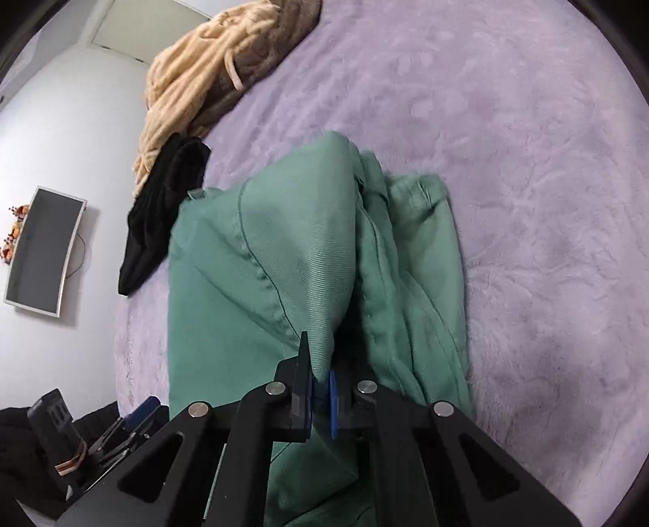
| camera-to-green garment @ (252, 259) distance | 15 cm |
| the spot at (509, 335) observed depth | 10 cm |
| more remote of the spot at (210, 93) and the spot at (333, 260) | the spot at (210, 93) |
| which farther the spot at (127, 127) or the spot at (346, 286) | the spot at (127, 127) |
| the spot at (344, 279) observed depth | 11 cm |
| Euclidean distance the spot at (344, 279) to the green garment @ (252, 259) | 7 cm |
| the spot at (210, 93)–the spot at (509, 335) distance | 62 cm |
| the spot at (386, 98) camera distance | 18 cm |
